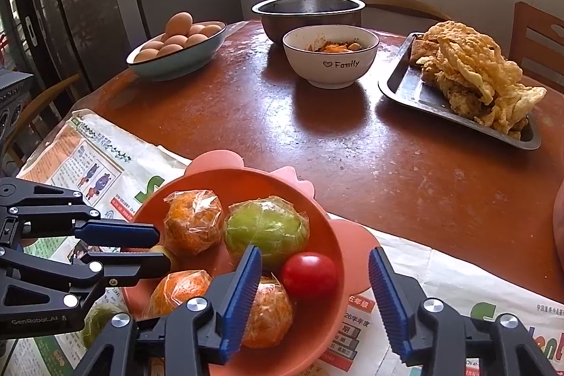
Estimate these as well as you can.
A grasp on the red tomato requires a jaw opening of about 29 mm.
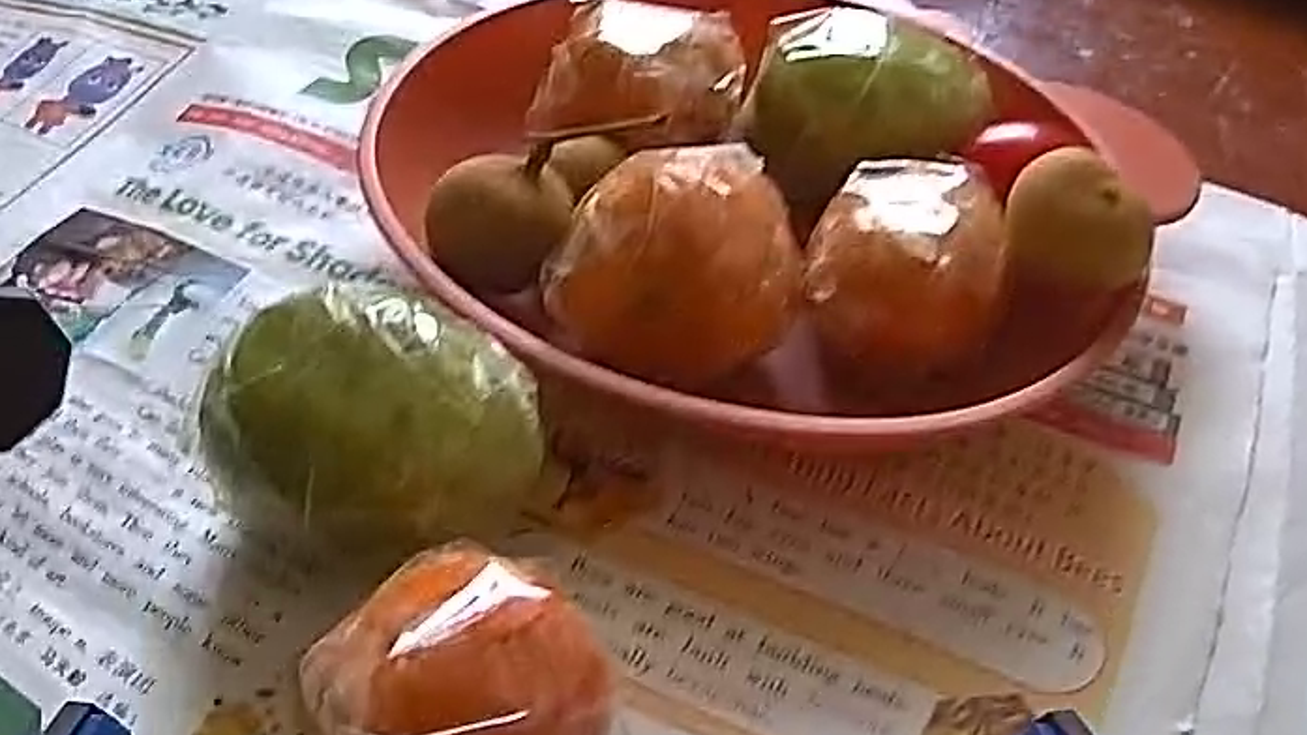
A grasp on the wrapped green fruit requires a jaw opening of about 52 mm.
